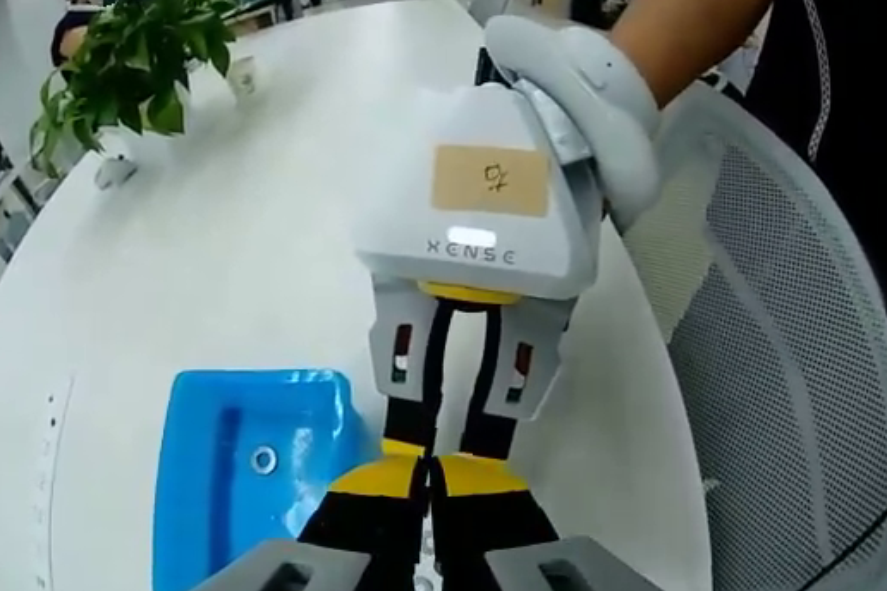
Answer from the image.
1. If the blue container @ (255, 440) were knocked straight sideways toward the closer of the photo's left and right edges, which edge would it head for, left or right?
Left
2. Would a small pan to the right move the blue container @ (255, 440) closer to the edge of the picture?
Yes
